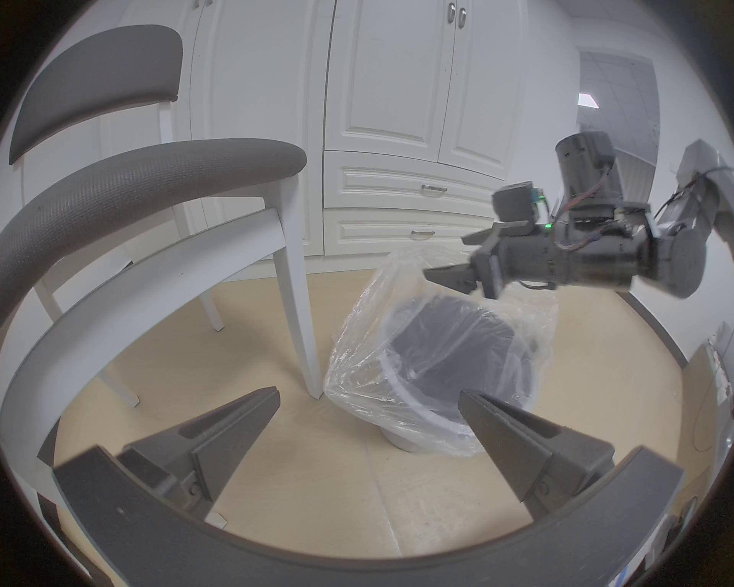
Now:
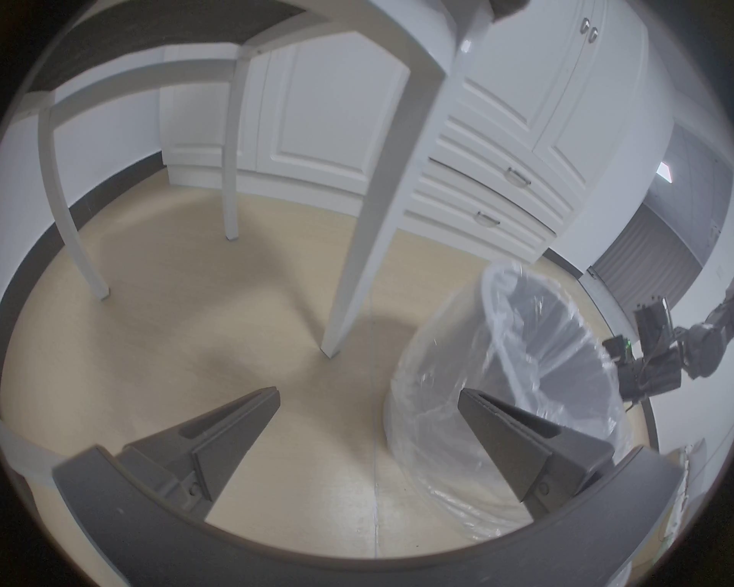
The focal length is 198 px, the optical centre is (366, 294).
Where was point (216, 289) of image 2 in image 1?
[222, 374]
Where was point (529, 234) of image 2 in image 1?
[466, 228]
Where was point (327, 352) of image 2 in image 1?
[314, 395]
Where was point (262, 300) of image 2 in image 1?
[258, 372]
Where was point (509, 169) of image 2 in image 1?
[423, 186]
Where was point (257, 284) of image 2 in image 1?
[251, 361]
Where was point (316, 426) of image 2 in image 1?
[321, 449]
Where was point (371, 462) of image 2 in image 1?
[368, 464]
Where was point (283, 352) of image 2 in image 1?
[284, 405]
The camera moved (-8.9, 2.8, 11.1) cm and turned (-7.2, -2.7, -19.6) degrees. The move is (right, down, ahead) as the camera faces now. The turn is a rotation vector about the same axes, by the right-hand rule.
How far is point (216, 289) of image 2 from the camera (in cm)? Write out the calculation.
In image 1: (222, 374)
Lens distortion: too large to triangulate
Estimated depth ≈ 32.4 cm
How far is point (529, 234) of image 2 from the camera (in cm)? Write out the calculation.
In image 1: (466, 228)
Lens distortion: too large to triangulate
Estimated depth ≈ 65.4 cm
